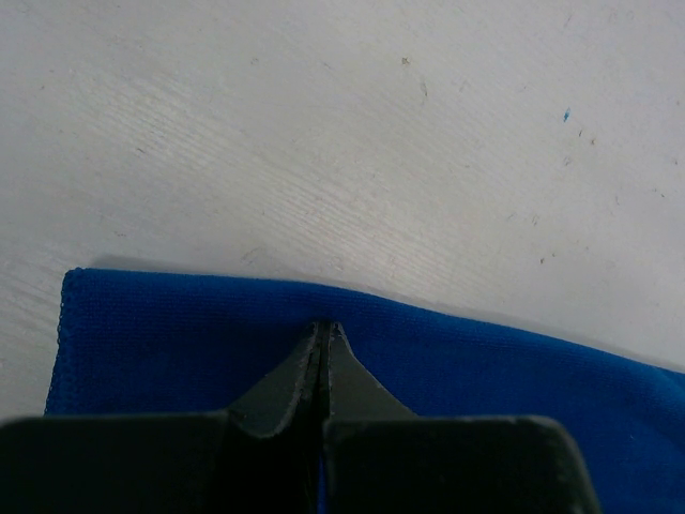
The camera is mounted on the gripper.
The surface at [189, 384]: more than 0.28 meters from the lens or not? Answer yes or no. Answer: No
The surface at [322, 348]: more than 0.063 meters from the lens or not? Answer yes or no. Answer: Yes
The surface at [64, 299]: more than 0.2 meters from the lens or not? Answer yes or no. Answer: No
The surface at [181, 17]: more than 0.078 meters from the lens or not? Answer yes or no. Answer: Yes
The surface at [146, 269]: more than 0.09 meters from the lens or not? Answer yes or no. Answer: Yes
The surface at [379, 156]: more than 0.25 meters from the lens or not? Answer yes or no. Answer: No
